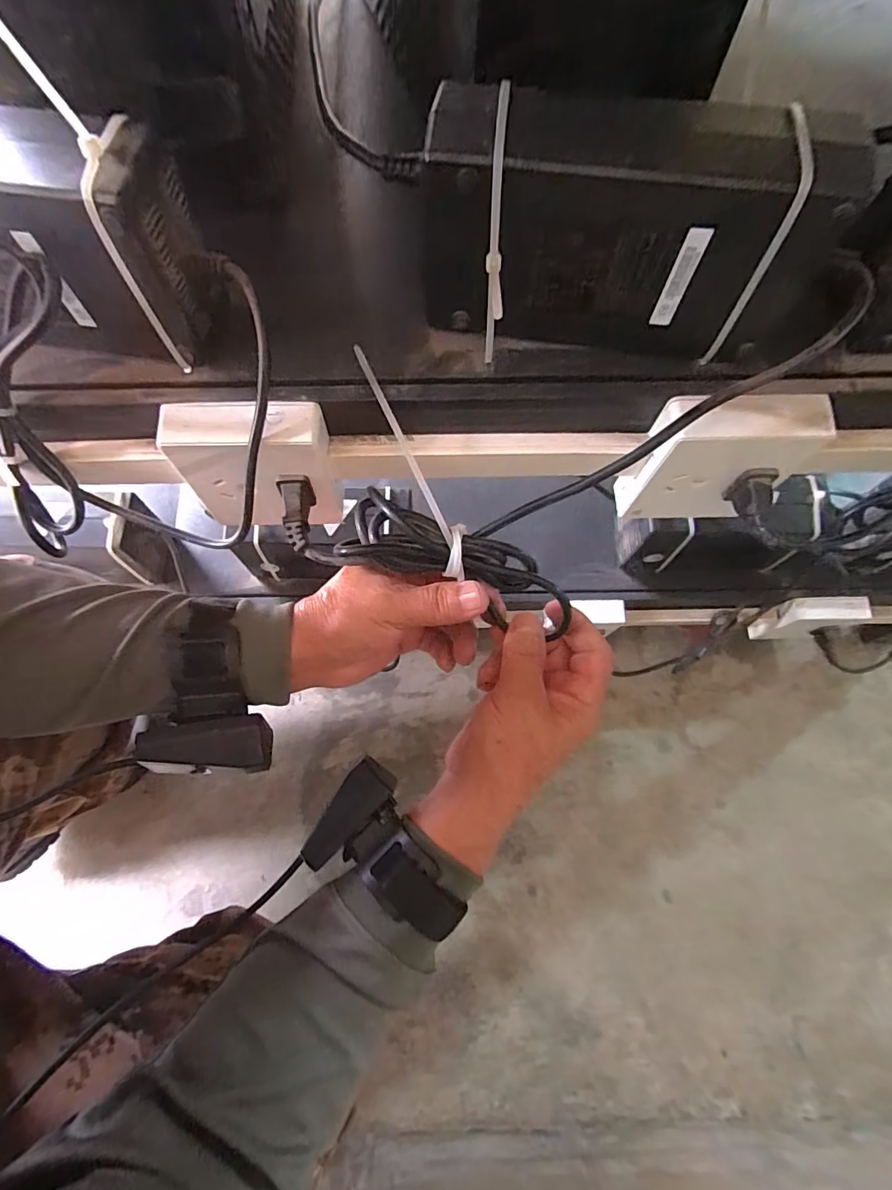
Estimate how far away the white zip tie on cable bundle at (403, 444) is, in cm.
27.3
